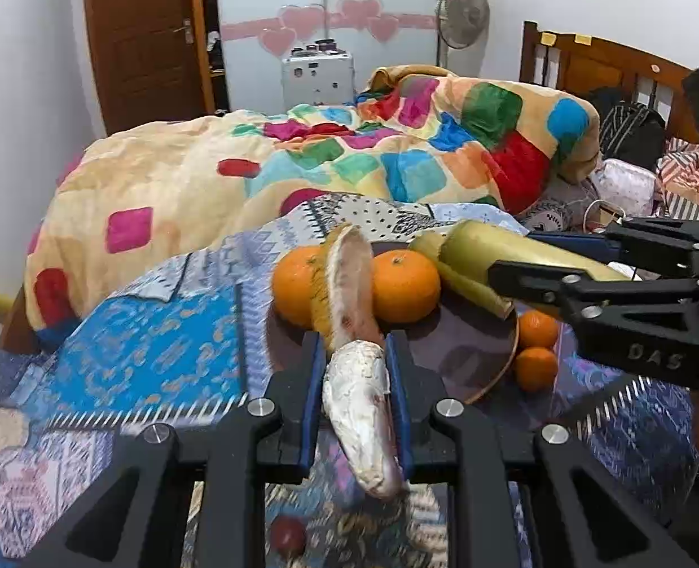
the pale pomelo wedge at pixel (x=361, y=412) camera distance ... 97 millimeters
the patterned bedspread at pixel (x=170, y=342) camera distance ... 272 millimeters
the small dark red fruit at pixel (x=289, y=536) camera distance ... 149 millimeters
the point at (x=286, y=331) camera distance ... 264 millimeters
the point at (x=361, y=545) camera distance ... 153 millimeters
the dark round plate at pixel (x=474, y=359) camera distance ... 235 millimeters
